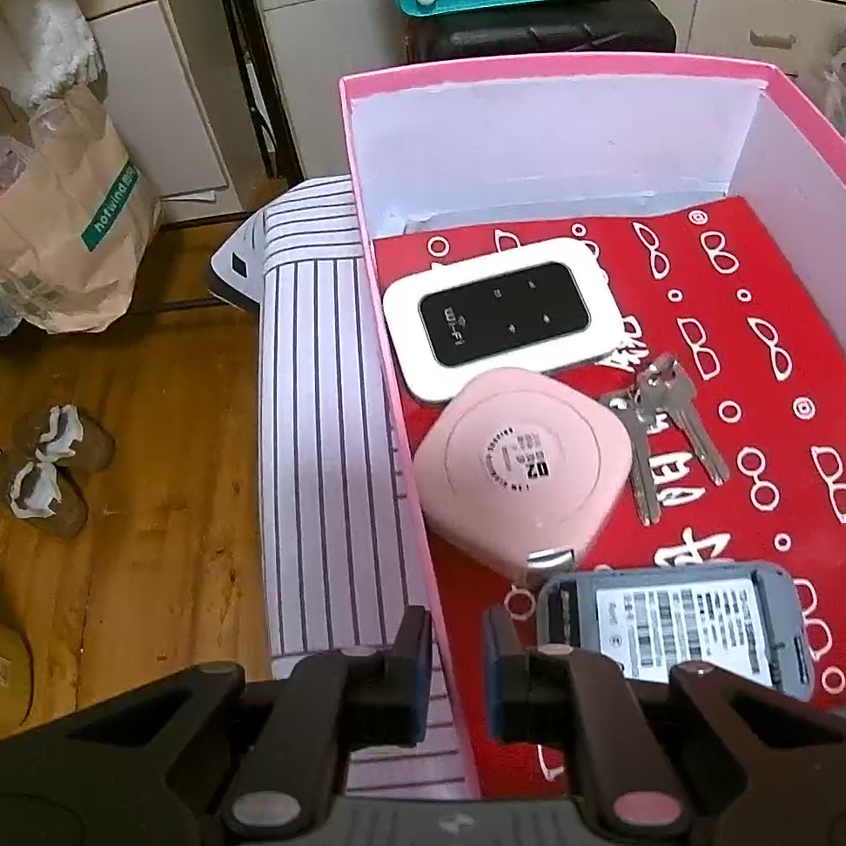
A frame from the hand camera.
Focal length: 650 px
Viewing this photo on a small screen that starts at the top and scrolls down, which of the circular label at (523, 453) or the printed white label at (654, 629) comes into view last?
the printed white label

Would denying that the circular label at (523, 453) is to the left of the printed white label at (654, 629) be a mistake?
yes

To get the printed white label at (654, 629) more centred, should the arm rotate the camera a bit right?
yes

